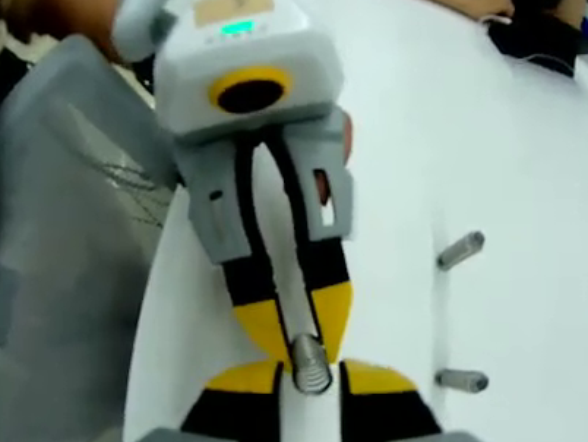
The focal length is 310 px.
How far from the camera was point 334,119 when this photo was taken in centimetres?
14.2

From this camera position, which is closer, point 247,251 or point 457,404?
point 247,251

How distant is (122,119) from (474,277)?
32.7cm

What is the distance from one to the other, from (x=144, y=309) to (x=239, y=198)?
0.480 ft

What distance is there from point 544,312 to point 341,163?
25.7 centimetres

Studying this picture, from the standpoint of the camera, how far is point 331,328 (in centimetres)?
14.4

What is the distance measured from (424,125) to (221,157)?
24.4 centimetres

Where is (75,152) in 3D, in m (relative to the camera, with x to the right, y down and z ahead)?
(-0.196, -0.059, 0.219)

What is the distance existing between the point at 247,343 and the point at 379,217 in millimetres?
147

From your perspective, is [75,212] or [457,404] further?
[75,212]

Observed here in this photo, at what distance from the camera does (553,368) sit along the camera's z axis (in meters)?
0.191

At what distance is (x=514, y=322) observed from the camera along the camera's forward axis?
0.213 m

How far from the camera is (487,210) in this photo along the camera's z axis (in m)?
0.257

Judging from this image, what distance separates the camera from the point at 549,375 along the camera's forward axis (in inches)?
7.42

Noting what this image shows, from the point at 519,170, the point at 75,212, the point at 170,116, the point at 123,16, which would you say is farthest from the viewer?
the point at 519,170

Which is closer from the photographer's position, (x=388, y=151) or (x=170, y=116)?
(x=170, y=116)

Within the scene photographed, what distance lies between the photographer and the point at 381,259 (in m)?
0.238

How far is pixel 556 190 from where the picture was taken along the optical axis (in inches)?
10.57

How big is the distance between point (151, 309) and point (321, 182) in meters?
0.171

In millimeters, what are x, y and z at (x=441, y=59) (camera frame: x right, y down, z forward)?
(201, -225, 349)

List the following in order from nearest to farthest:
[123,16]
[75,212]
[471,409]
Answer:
[123,16], [471,409], [75,212]

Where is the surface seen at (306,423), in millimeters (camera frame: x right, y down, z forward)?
(7, 146, 187)

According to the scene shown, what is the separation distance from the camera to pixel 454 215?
25.4 centimetres
